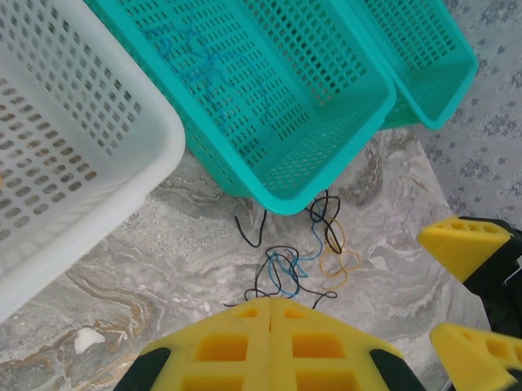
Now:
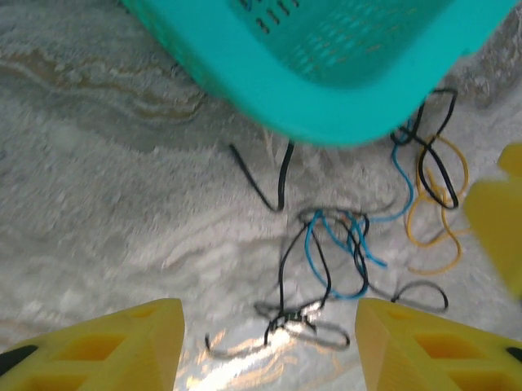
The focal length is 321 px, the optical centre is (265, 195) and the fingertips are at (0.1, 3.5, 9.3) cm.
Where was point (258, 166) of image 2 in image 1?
[246, 228]
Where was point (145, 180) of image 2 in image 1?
[195, 231]
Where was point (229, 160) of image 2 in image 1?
[233, 224]
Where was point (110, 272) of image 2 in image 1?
[177, 274]
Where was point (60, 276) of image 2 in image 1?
[155, 273]
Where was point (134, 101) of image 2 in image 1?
[192, 194]
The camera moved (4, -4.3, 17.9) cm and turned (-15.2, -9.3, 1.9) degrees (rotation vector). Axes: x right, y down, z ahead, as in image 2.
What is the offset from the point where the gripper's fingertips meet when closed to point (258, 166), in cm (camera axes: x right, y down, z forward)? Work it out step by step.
Match in image 1: (246, 228)
Lens distortion: small
Corrected for the turn = (246, 228) rotated by (15.2, 9.3, -1.9) degrees = (298, 142)
Parallax in x = 298 - 258 = 40 px
Pixels from centre = 298 - 265 = 33 px
Depth = (focal length · move right - pixels from centre · move ahead) / parallax = (321 · 4 - 33 · 17.9) / 40 = (1284 - 590.7) / 40 = 693.3 / 40 = 17.3 cm
Right of the camera = (x - centre x) · depth / focal length = (258 - 265) · 17.3 / 321 = -0.4 cm
Down from the camera = (y - centre y) · depth / focal length = (166 - 195) · 17.3 / 321 = -1.6 cm
From the fingertips = (right, down, depth) - fingertips = (-0.4, -1.6, 17.3) - (0.1, 3.5, 9.3) = (-0.5, -5.1, 8.0) cm
Is that point where the fingertips would close? no
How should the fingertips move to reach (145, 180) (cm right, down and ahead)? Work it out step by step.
Match in image 1: (195, 231)
Lens distortion: small
Corrected for the turn = (195, 231) rotated by (15.2, 9.3, -1.9) degrees = (248, 147)
Parallax in x = 248 - 145 = 103 px
Pixels from centre = 248 - 265 = -17 px
Depth = (focal length · move right - pixels from centre · move ahead) / parallax = (321 · 4 - (-17) · 17.9) / 103 = (1284 - (-304.3)) / 103 = 1588.3 / 103 = 15.4 cm
Right of the camera = (x - centre x) · depth / focal length = (145 - 265) · 15.4 / 321 = -5.8 cm
Down from the camera = (y - centre y) · depth / focal length = (180 - 195) · 15.4 / 321 = -0.7 cm
From the fingertips = (right, down, depth) - fingertips = (-5.8, -0.7, 15.4) - (0.1, 3.5, 9.3) = (-5.9, -4.2, 6.1) cm
Is that point where the fingertips would close? no
